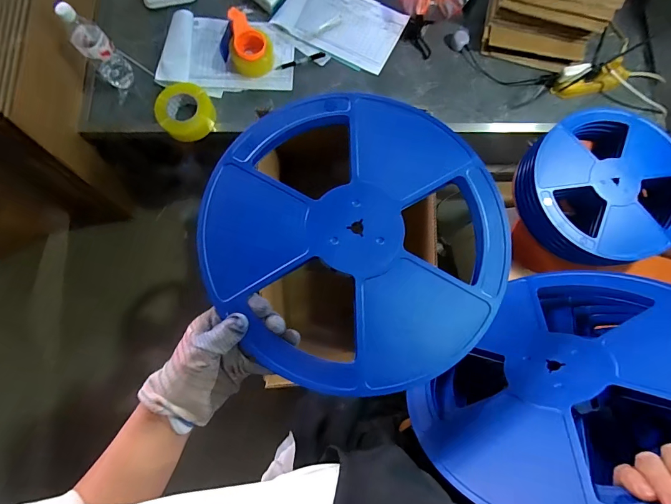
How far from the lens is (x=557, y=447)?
1.036 feet

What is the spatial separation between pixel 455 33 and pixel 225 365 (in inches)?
40.16

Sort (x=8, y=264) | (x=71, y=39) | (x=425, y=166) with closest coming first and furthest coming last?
1. (x=425, y=166)
2. (x=71, y=39)
3. (x=8, y=264)

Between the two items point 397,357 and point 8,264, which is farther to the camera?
point 8,264

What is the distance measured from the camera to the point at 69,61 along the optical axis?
85.2 centimetres

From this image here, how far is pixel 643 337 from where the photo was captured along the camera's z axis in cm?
39.6

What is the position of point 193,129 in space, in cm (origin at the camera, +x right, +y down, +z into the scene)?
(-35.3, -30.4, 88.9)

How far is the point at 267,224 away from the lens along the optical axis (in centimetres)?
37.6

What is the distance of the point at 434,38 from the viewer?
3.187ft

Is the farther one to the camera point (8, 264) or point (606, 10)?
point (8, 264)

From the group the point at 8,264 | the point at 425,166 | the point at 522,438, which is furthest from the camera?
the point at 8,264

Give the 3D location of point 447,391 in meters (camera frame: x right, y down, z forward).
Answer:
(0.139, 0.174, 0.447)

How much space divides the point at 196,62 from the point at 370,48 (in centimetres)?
46.9

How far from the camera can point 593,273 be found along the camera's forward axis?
46.1 cm

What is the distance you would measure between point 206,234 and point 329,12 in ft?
2.941

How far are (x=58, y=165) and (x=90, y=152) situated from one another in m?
0.087

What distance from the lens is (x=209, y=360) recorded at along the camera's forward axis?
33.6 cm

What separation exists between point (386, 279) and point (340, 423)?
0.694 feet

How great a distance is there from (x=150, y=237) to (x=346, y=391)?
1.287 metres

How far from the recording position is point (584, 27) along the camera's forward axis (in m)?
0.881

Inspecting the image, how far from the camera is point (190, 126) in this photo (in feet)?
2.906

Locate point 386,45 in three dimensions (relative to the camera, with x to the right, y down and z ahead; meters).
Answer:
(0.140, -0.562, 0.978)
